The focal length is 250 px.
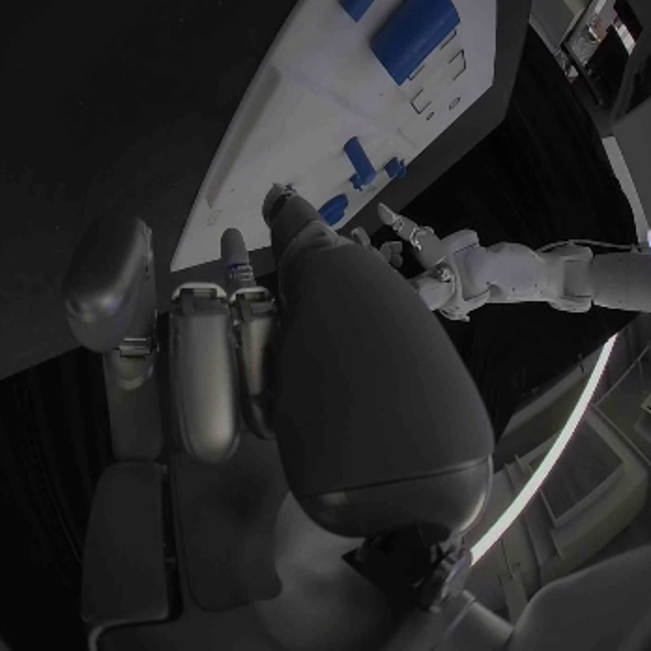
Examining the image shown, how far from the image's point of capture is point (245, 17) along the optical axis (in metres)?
0.079

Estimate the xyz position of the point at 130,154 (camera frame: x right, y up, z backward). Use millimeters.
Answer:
(-113, 76, -102)

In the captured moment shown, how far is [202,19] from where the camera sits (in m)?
0.068

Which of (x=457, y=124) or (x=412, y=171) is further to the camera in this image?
(x=412, y=171)

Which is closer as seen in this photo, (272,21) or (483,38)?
(272,21)

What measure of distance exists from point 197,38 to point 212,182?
3.62 inches

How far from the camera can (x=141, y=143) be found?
0.102 metres

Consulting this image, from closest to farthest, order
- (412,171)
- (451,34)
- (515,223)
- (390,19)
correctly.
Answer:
(390,19), (451,34), (412,171), (515,223)

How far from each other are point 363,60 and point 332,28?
48 mm

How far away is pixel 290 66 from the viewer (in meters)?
0.114

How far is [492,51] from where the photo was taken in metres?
0.203

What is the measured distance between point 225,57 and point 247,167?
2.68 inches

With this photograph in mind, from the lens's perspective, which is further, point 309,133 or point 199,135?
point 309,133

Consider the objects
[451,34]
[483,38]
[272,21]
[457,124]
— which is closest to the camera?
[272,21]

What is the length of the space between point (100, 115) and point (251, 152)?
97 millimetres

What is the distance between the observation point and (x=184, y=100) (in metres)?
0.098

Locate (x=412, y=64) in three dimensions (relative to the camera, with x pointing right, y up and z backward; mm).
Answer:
(62, 134, -124)

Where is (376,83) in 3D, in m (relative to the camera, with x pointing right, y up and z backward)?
(0.049, 0.162, -0.171)

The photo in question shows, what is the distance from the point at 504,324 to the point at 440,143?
3.847 ft

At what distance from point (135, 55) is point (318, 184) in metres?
0.219

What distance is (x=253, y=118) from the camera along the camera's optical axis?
4.92 inches

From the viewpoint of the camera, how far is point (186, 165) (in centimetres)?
13.9

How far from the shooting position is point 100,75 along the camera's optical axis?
0.057 metres
